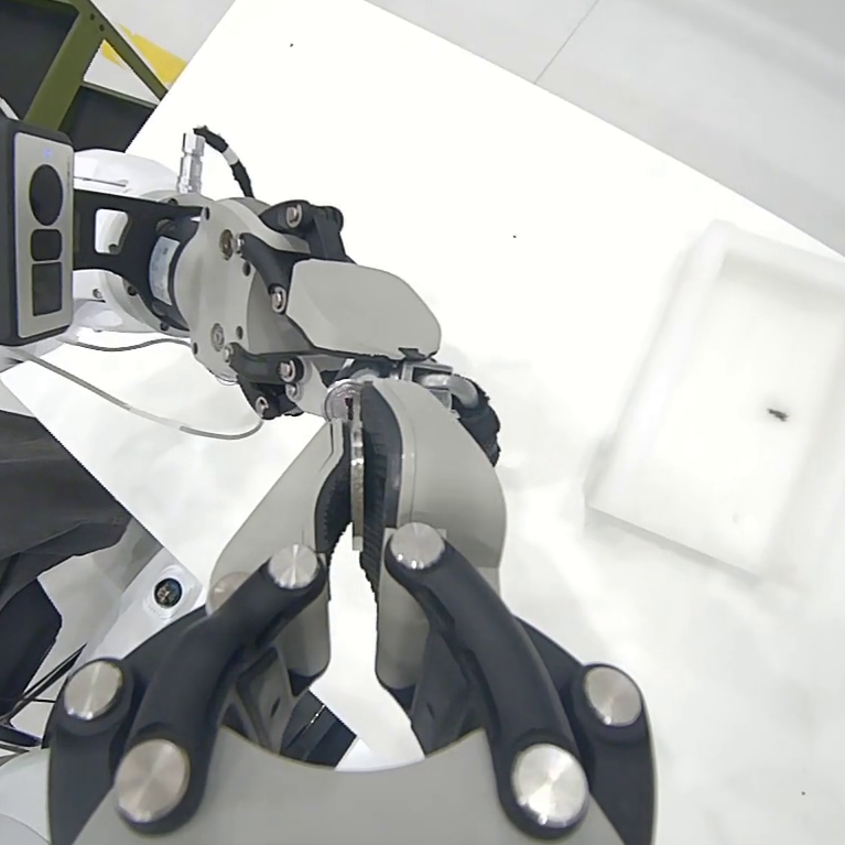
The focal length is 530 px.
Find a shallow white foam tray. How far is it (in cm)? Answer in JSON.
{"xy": [735, 451], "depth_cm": 41.9}
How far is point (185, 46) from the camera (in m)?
1.36
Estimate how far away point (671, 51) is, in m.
1.06
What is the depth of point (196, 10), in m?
1.36
